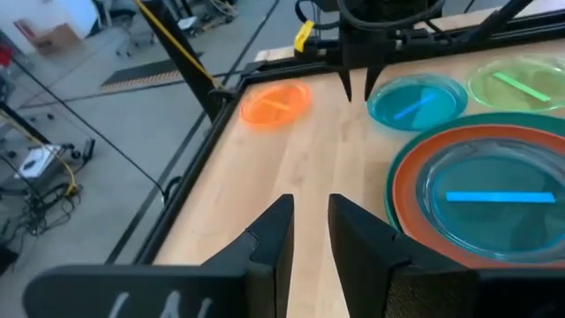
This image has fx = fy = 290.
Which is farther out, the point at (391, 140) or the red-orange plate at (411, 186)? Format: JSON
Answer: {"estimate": "point at (391, 140)"}
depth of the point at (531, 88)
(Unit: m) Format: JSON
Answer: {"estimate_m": 0.448}
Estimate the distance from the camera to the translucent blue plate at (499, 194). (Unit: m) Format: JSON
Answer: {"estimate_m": 0.310}
